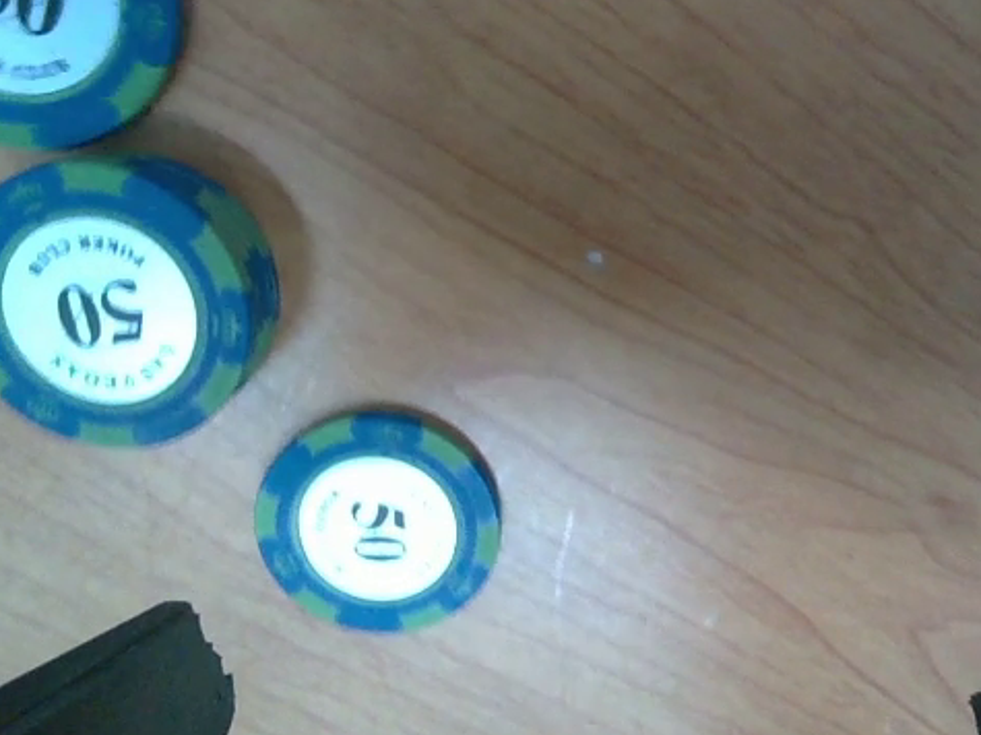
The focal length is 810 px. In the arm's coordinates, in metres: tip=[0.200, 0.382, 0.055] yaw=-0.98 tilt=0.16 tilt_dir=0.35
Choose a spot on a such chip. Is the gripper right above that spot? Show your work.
Such chip: at (374, 510)
Where the gripper would land: (591, 492)
Offset right in the image ≈ -0.035 m
Offset up in the image ≈ 0.000 m
Image right, in the arm's axes = (cos(yaw), sin(yaw)) = (cos(-0.98), sin(-0.98)) = (0.557, -0.830)
Image up, in the arm's axes = (-sin(yaw), cos(yaw)) = (0.830, 0.557)
Move = offset right * image right + offset up * image up = -0.035 * (0.557, -0.830) + 0.000 * (0.830, 0.557) = (-0.019, 0.029) m
New position = tip + move = (0.200, 0.382) + (-0.019, 0.029) = (0.181, 0.411) m
Length of the move = sqrt((-0.019)^2 + 0.029^2) = 0.035 m
Lined up (within 0.02 m)? 0.035 >= 0.02, so no
